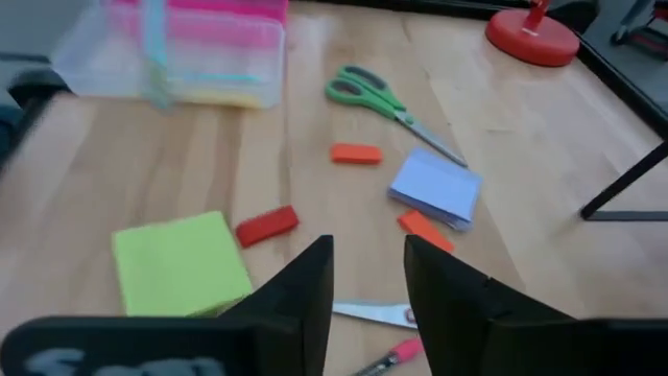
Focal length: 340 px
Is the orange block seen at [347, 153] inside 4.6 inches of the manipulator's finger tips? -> No.
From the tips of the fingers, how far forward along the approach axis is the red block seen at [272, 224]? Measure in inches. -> 5.8 inches.
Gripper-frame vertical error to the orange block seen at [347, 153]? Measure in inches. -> Down 1.0 inches.
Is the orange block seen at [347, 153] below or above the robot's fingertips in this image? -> Above.
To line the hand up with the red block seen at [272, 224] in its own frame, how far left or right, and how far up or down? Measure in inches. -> Left 2.4 inches, then down 2.5 inches.
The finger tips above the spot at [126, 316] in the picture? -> Yes.
